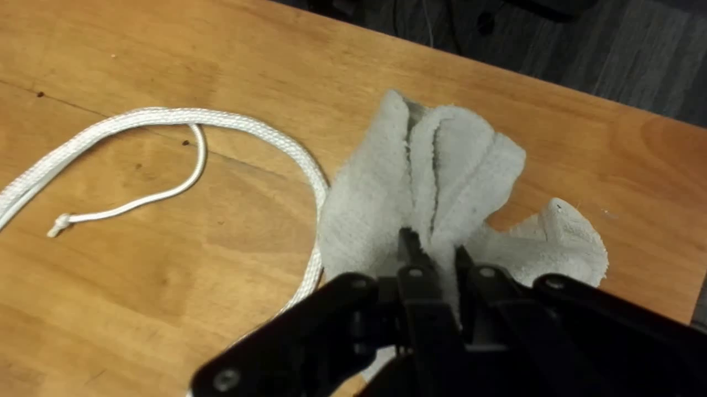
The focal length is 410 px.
Which object has the greater depth, the bench at (248, 203) or the pale grey cloth at (364, 221)?
Options: the pale grey cloth | the bench
Answer: the bench
how far away is the point at (617, 290) from the camera in this shot
Options: 12.9 inches | 31.1 inches | 20.0 inches | 48.3 inches
Answer: 12.9 inches
how about the point at (553, 48), is it farther than 20 inches from the camera
Options: Yes | No
Answer: Yes
